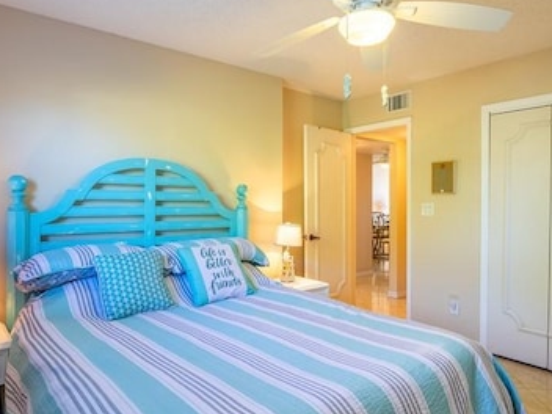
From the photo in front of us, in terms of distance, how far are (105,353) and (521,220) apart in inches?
118

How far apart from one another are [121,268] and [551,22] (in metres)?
2.94

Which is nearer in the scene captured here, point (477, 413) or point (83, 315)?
point (477, 413)

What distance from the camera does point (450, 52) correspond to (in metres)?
3.07

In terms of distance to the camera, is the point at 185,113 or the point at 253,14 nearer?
the point at 253,14

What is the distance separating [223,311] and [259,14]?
1.74m

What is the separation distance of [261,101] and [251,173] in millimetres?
640

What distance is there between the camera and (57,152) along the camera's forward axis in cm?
272

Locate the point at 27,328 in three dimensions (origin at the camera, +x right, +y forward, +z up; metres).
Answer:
(-1.14, 2.00, -0.57)

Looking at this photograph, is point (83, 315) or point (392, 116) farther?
point (392, 116)

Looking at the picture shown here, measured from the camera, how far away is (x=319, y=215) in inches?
162

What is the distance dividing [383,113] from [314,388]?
11.1 feet

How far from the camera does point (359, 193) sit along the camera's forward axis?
23.3ft

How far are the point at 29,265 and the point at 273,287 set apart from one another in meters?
1.37

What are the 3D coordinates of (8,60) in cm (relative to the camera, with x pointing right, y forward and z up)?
(-154, 259, 85)

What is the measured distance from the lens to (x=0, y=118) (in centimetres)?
256

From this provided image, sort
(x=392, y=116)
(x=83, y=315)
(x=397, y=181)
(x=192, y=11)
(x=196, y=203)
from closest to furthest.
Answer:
(x=83, y=315)
(x=192, y=11)
(x=196, y=203)
(x=392, y=116)
(x=397, y=181)

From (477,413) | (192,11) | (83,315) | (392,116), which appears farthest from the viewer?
(392,116)

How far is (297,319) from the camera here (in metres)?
1.98

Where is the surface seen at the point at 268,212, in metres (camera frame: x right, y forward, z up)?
(-0.05, 3.70, -0.06)

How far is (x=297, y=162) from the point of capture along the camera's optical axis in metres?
4.07

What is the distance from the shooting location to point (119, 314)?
211 centimetres

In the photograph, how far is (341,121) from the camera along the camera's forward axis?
453 cm
